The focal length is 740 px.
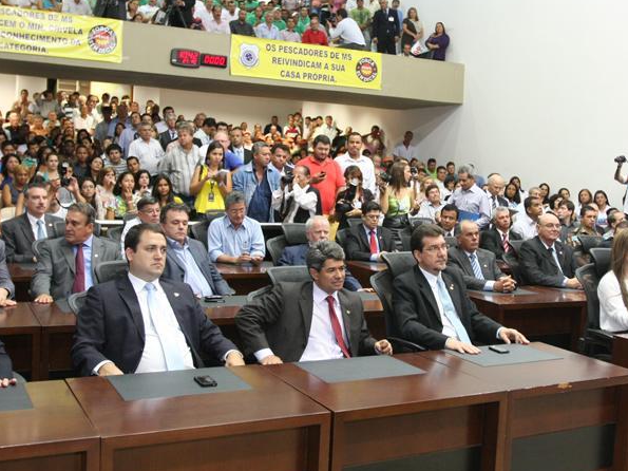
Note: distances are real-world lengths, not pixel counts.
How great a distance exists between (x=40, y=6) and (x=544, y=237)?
7932 mm

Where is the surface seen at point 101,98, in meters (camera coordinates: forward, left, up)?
(13.34, 3.73, 2.43)

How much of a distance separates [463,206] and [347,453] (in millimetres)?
6999

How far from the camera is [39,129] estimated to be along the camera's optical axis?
11215 mm

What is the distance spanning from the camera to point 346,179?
8.03 metres

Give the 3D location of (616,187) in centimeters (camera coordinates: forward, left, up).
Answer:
(976, -412, 65)

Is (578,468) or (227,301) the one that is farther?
(227,301)

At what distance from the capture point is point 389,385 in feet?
9.44

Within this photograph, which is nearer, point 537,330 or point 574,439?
point 574,439

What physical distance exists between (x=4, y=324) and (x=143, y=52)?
7.91m

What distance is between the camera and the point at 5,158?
8232 millimetres

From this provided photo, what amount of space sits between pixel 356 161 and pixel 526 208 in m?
2.13

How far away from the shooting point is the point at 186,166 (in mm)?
8836

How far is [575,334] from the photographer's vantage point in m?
5.67

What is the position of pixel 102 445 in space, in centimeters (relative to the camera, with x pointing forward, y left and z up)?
(226, 62, -62)

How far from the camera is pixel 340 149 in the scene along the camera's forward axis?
11465 millimetres

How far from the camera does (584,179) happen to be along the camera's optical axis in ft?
33.7

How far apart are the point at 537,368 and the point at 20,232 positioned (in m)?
4.17

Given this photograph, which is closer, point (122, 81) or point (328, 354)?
point (328, 354)

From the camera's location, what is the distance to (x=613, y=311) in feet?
14.1

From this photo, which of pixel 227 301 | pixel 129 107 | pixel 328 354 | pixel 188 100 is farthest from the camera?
pixel 188 100

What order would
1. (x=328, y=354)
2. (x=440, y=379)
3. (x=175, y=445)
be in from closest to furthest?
(x=175, y=445) → (x=440, y=379) → (x=328, y=354)

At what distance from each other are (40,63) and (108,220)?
4490 millimetres
